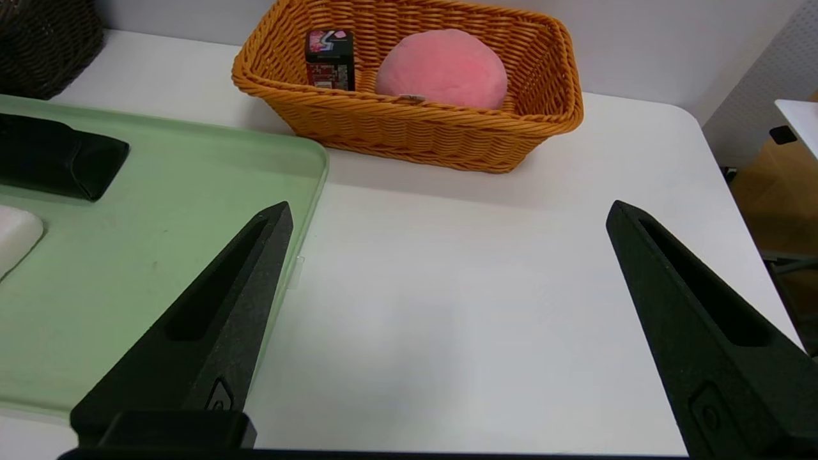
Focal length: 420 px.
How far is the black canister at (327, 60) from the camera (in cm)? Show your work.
True span: about 3.9 cm
Edges: (306, 60), (353, 60)
Apparent span = 353 - 306 = 47 px
Depth = focal length * true span / apparent span = 420 * 3.9 / 47 = 34.9 cm
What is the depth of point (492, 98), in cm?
35.5
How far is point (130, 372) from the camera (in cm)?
7.2
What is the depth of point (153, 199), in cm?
35.6
